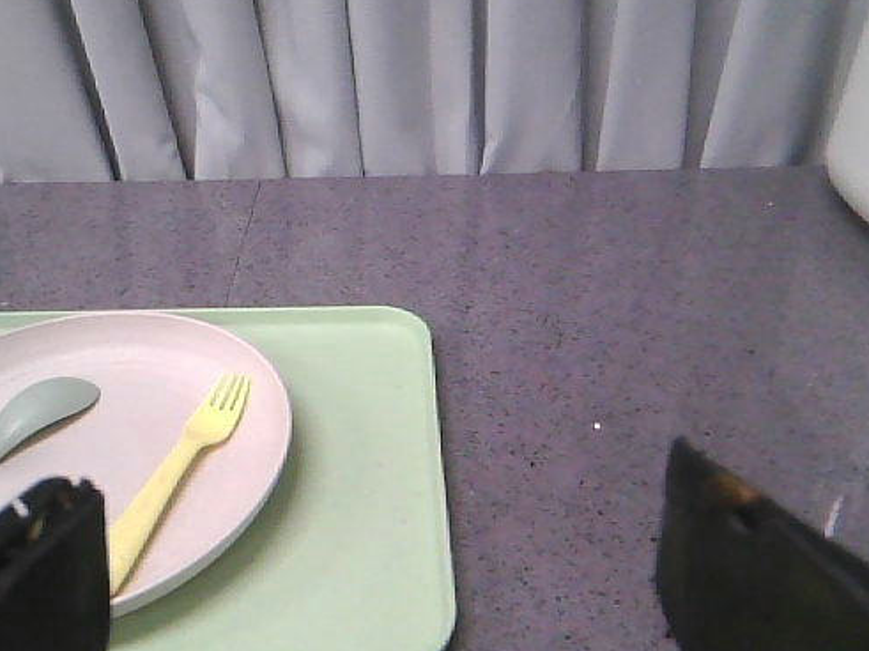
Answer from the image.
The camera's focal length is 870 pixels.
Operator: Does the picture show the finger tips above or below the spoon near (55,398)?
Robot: below
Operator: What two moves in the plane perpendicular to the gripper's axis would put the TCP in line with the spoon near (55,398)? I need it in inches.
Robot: 6.9 left / 6.1 down
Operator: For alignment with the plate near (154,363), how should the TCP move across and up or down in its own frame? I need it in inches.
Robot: 5.0 left / 5.9 down
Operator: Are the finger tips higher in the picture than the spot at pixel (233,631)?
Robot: yes
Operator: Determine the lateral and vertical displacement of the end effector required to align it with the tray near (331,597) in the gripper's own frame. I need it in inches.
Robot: 0.7 left / 7.5 down
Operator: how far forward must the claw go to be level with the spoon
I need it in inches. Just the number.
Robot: 13.2
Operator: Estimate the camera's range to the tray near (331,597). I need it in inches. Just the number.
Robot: 15.3
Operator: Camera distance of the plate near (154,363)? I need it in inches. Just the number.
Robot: 20.4
